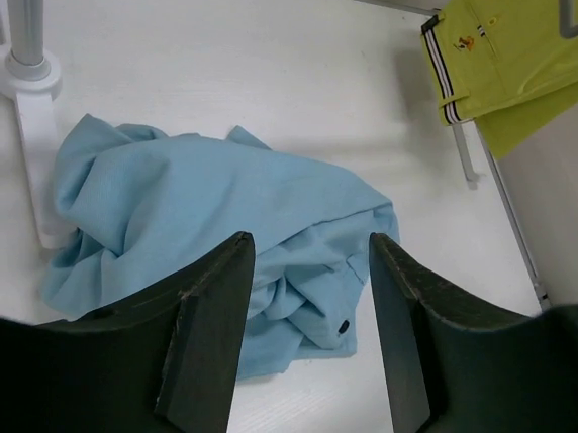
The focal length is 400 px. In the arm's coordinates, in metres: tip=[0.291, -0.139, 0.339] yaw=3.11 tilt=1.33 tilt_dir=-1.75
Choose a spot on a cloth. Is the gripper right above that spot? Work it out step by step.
Cloth: pixel (154, 200)
Where the gripper would land: (155, 316)
Error right in the picture: about -0.035 m
Error up in the picture: about 0.081 m
Picture right, in the arm's axes = (cos(yaw), sin(yaw)) = (cos(3.11), sin(3.11)) = (-1.000, 0.032)
Picture up, in the arm's axes = (-sin(yaw), cos(yaw)) = (-0.032, -1.000)
Move = error right * picture right + error up * picture up = -0.035 * (-1.000, 0.032) + 0.081 * (-0.032, -1.000) = (0.032, -0.082) m
New position = tip + move = (0.291, -0.139) + (0.032, -0.082) = (0.323, -0.221) m
Distance to move = sqrt(0.032^2 + (-0.082)^2) = 0.088 m
Lined up (within 0.02 m)? 0.088 >= 0.02, so no
